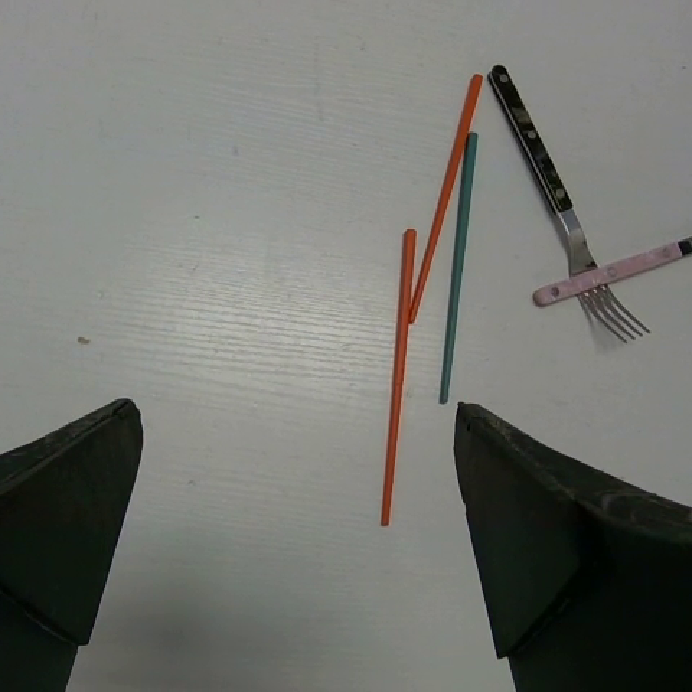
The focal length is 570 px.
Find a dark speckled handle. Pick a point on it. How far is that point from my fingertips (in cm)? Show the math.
Where the fingertips would meet: at (294, 415), depth ≈ 14.9 cm
Dark speckled handle: at (529, 137), depth ≈ 38.9 cm
Ahead = object depth - fingertip depth = 38.9 - 14.9 = 24.0 cm
Right of the fingertips ≈ 15.4 cm
Down from the fingertips ≈ -16.5 cm
Distance = √(ahead² + right² + down²) = √(24.0² + 15.4² + (-16.5)²) = 32.9 cm
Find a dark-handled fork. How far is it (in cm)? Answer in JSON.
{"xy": [600, 302], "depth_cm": 38.7}
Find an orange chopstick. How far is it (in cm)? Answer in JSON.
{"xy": [467, 111], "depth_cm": 39.2}
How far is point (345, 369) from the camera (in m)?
0.352
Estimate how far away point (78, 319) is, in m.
0.332
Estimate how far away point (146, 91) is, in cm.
36.1
